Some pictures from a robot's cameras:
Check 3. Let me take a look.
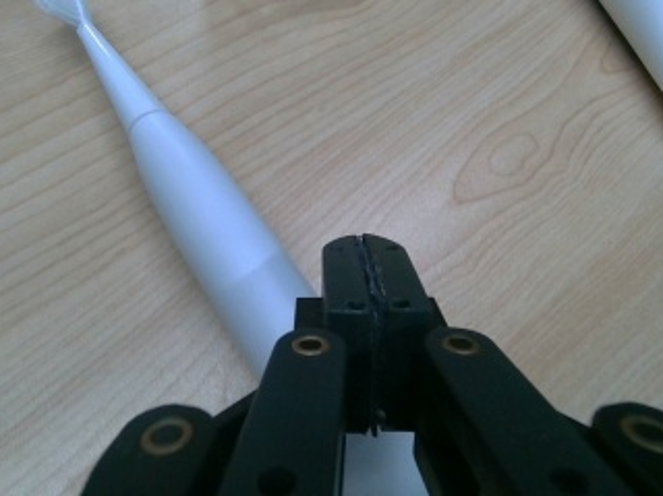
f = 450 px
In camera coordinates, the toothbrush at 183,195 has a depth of 130 millimeters.
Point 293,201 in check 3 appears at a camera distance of 150 millimeters.
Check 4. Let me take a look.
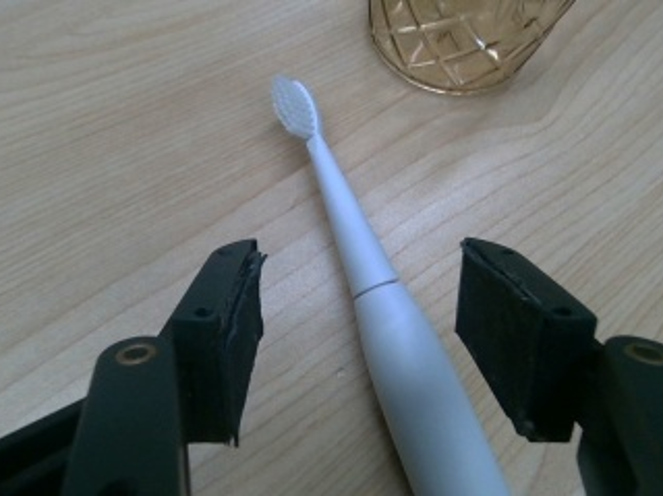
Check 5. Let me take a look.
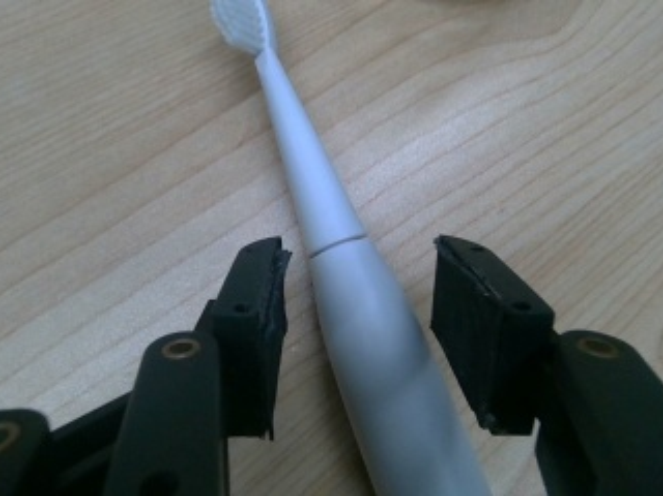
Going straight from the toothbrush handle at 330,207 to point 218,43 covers 73 millimeters.
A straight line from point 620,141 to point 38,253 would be 172 millimeters long.
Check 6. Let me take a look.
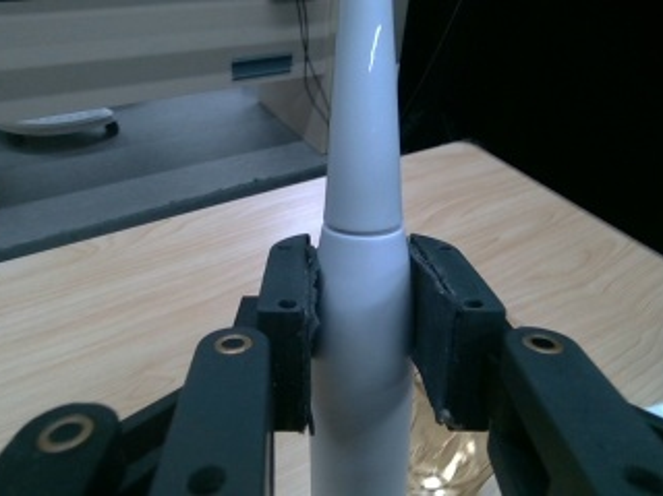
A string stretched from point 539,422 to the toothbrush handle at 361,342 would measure 41 millimeters.
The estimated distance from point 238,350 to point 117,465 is 22 millimeters.
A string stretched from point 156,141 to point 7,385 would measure 1520 millimeters.
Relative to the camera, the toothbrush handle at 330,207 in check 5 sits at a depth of 97 millimeters.
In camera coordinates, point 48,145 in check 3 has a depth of 150 millimeters.
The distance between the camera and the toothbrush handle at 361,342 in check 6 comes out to 94 millimeters.
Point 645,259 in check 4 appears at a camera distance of 166 millimeters.
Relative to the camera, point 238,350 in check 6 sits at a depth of 69 millimeters.
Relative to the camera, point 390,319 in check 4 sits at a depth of 137 millimeters.
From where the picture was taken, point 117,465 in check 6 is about 57 millimeters away.
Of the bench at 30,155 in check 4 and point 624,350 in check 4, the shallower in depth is point 624,350 in check 4.
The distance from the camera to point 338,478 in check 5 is 115 millimeters.
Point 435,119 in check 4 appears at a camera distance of 177 millimeters.
